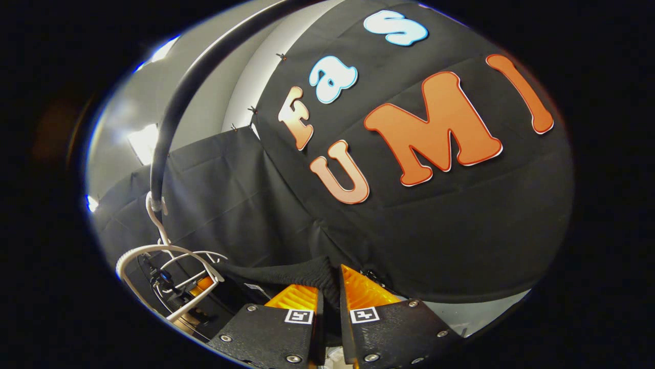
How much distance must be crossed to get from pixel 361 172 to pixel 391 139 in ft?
0.697

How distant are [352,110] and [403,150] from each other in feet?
0.872

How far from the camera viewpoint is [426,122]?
40.5 centimetres

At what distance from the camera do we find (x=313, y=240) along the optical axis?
1048 mm

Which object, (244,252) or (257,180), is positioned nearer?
(244,252)

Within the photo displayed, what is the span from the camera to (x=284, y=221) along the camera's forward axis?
3.498 feet

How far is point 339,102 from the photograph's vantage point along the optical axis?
590mm

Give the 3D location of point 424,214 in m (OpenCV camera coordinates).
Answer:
(0.374, 0.116, 0.558)

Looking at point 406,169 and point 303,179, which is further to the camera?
point 303,179

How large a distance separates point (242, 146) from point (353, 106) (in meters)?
0.965

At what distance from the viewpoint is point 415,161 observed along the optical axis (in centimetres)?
49.6

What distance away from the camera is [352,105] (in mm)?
559

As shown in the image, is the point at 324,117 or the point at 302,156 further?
the point at 302,156

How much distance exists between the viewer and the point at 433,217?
53.4cm

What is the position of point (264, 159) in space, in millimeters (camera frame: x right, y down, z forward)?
(-497, -249, 1164)

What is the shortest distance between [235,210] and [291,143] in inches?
24.79

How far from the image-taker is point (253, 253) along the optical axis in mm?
922
